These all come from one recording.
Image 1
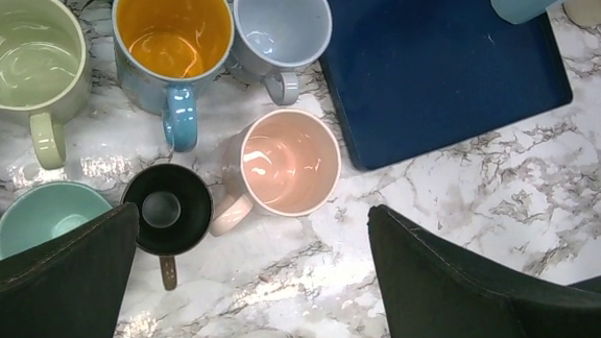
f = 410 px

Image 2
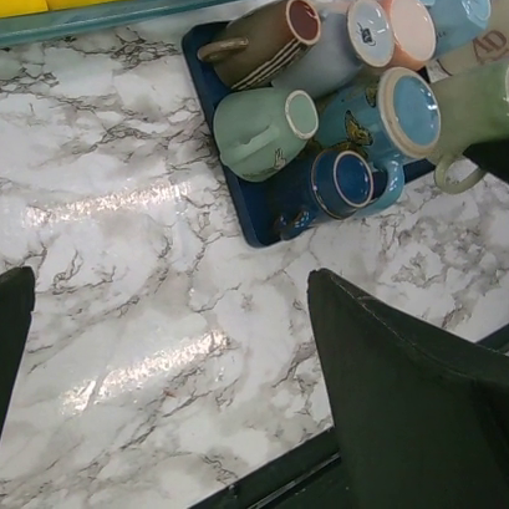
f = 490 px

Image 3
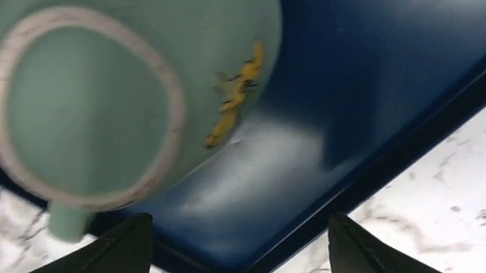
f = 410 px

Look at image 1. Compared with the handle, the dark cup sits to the right in the photo.
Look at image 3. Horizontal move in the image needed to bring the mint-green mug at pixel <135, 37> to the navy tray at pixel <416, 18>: right.
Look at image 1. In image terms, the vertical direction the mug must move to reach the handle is down.
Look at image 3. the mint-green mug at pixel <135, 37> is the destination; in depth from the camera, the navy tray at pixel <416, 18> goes closer
